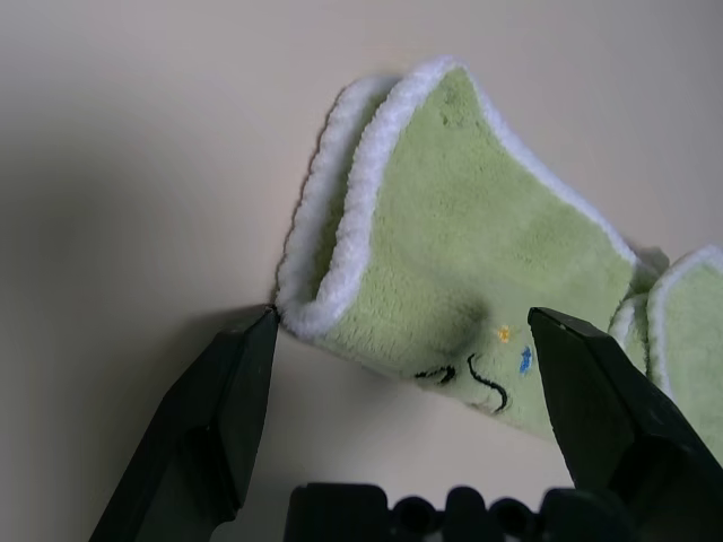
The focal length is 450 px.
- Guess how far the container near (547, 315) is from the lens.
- No container in view, so I can't say.
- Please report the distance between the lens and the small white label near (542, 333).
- I don't see a small white label.
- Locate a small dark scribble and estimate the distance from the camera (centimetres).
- (480, 378), 15.2 cm
